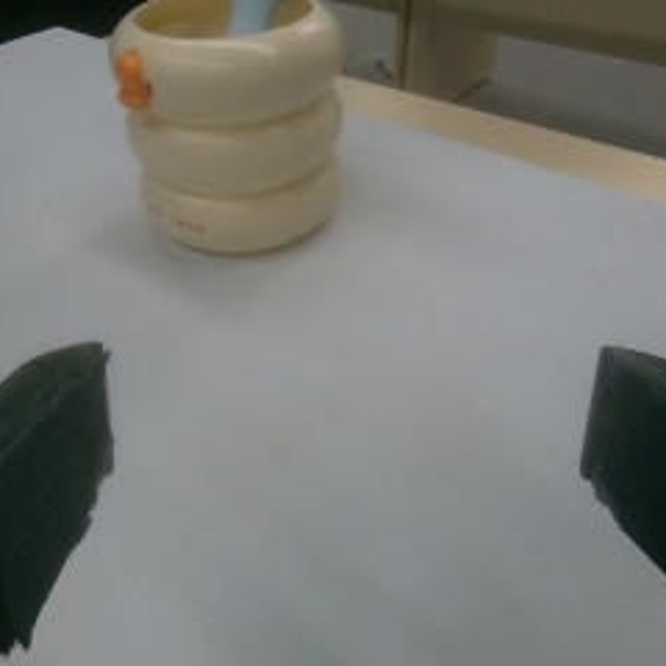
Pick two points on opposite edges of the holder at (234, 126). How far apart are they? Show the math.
Actual span ≈ 9.5 cm
Opposite edges: (129, 126), (339, 126)
Span in the image = 339 - 129 = 210 px
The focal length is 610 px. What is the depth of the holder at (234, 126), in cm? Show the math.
Depth = focal length * actual span / span in the image = 610 * 9.5 / 210 = 27.6 cm
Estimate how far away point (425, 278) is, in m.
0.282
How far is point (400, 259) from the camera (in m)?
0.293
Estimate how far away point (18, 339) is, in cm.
26.1
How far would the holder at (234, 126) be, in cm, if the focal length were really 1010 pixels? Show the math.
Depth = focal length * actual span / span in the image = 1010 * 9.5 / 210 = 45.7 cm
